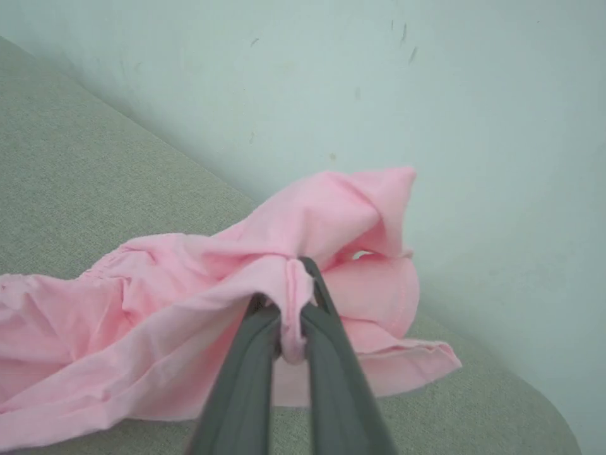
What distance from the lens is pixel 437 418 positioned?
26.5cm

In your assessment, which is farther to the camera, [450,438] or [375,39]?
[375,39]

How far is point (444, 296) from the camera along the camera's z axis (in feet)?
1.462

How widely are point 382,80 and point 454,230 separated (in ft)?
0.646

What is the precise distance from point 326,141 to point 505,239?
24.8cm

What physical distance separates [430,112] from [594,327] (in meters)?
0.324

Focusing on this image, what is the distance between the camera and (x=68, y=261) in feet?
0.852

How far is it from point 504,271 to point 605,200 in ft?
0.413

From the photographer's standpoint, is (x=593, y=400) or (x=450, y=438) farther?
(x=593, y=400)

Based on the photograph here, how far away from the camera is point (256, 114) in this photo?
1.479ft

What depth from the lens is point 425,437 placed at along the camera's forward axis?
24.9 cm

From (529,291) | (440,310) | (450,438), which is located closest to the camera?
(450,438)

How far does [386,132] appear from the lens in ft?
1.221

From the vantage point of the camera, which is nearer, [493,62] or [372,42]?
[493,62]

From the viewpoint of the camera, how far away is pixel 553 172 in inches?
12.11

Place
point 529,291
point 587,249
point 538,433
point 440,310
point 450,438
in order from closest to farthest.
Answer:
point 450,438, point 538,433, point 587,249, point 529,291, point 440,310

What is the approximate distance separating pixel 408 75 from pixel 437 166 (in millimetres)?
102

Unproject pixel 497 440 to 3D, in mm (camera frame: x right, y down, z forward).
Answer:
(179, 195, 266)

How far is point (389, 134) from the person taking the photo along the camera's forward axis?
371 millimetres

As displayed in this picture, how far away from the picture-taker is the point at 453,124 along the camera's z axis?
1.092 ft

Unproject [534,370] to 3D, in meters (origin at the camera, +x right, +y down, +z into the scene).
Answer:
(0.335, 0.206, 0.430)

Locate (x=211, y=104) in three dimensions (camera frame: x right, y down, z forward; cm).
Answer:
(-14.2, -18.9, 48.4)

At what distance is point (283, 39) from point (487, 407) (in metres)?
0.456
